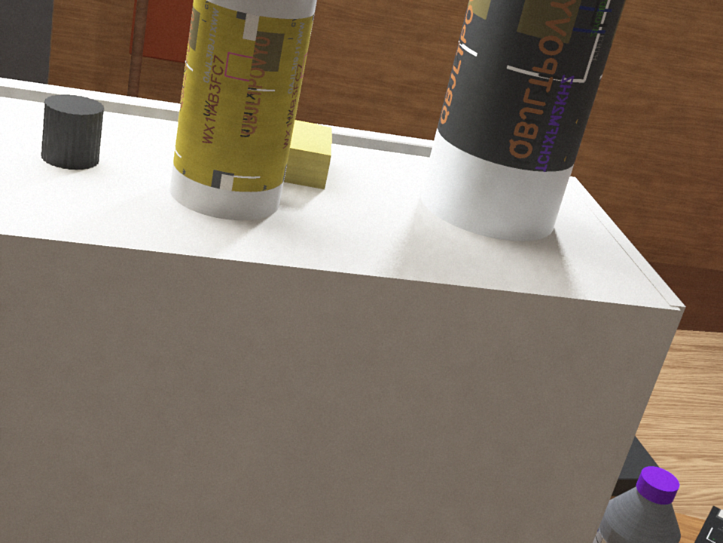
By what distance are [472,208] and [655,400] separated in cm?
74.3

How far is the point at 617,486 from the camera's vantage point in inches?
39.40

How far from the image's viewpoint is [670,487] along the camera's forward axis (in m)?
0.783

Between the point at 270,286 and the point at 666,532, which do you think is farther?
the point at 666,532

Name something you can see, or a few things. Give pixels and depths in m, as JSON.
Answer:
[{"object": "cap", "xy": [71, 131], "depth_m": 0.494}]

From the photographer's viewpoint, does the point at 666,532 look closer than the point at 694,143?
Yes

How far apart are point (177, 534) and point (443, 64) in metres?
2.931

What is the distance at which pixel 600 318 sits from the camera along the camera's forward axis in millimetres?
498

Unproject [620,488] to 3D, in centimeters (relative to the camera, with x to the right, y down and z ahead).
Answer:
(25.4, 21.3, 100.3)

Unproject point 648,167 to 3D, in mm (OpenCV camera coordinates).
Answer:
(1015, -368, 3601)

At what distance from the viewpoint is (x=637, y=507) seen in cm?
78.9

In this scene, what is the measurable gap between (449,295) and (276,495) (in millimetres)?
139

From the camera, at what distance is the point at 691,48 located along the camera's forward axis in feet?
11.199

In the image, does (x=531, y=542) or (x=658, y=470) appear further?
(x=658, y=470)

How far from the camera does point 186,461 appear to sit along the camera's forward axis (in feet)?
1.642

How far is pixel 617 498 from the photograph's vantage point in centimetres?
81.5

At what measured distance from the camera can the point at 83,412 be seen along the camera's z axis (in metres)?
0.478

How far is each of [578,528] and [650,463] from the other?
50.3cm
